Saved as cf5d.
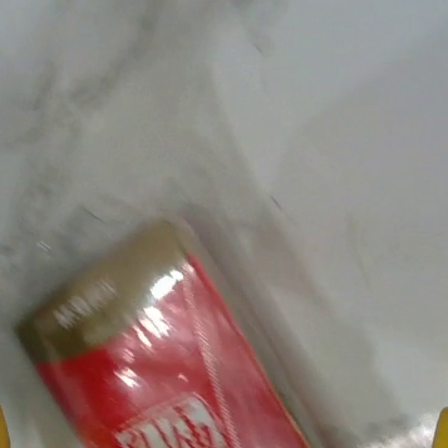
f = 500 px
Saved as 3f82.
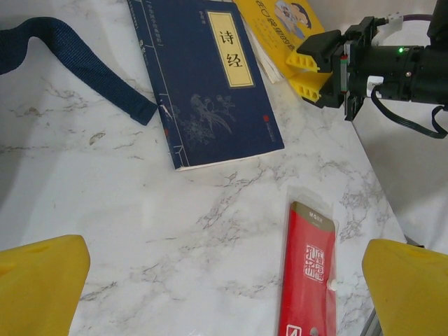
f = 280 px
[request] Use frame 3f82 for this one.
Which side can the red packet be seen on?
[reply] Right
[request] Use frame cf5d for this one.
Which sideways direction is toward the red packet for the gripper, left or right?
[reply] Left
